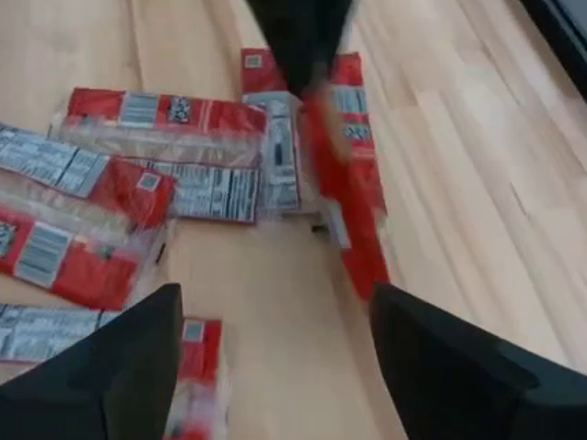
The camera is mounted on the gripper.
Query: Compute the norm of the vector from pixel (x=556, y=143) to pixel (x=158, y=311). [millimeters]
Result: 415 mm
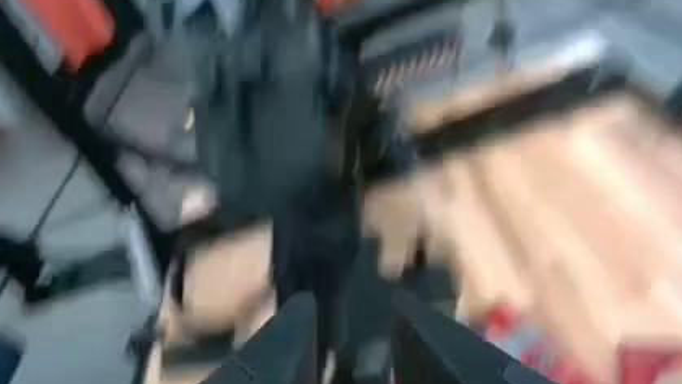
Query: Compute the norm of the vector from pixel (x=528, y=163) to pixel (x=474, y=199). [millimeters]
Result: 91 mm
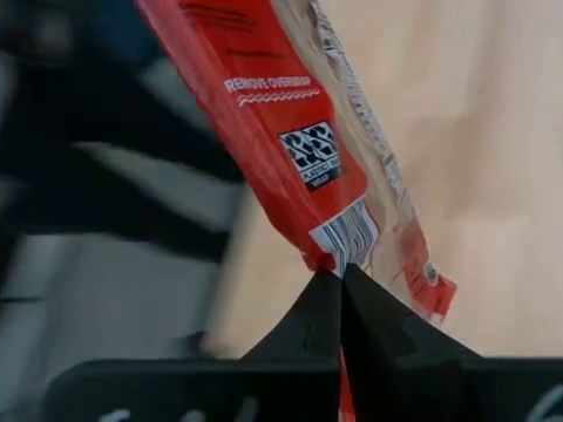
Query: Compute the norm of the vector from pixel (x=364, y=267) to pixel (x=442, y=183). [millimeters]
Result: 202 mm
